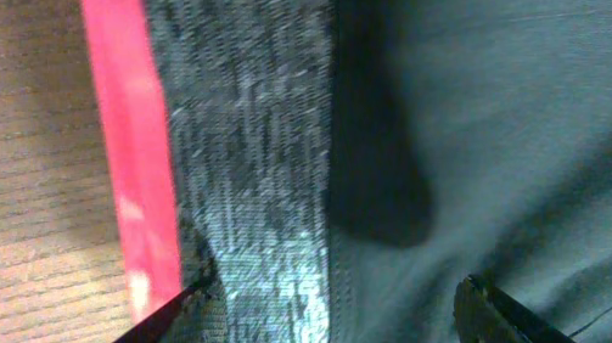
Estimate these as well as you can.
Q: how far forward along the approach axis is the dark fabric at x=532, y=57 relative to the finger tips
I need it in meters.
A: 0.041 meters
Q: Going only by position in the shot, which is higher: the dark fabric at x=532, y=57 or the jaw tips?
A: the dark fabric at x=532, y=57
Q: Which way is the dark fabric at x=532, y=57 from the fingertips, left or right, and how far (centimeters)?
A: 5.4 centimeters right
